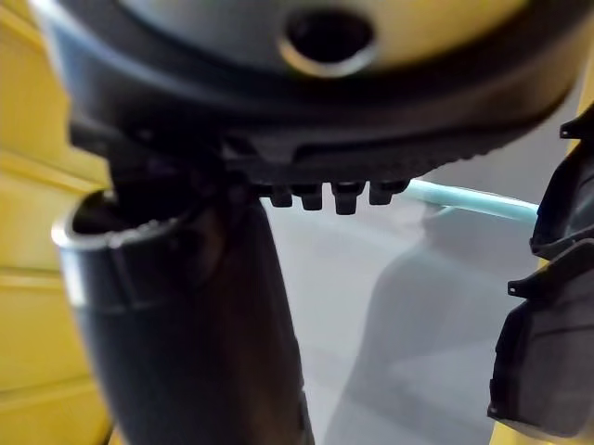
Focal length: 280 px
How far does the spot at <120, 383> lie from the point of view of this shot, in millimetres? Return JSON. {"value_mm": 54}
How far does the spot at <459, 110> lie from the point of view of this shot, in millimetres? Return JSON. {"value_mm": 57}
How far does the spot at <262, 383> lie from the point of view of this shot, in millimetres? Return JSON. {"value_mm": 65}
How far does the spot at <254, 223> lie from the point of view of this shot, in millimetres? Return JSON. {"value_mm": 63}
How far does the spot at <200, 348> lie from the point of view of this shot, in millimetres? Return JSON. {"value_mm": 55}
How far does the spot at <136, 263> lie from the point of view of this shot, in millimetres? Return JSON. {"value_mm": 46}
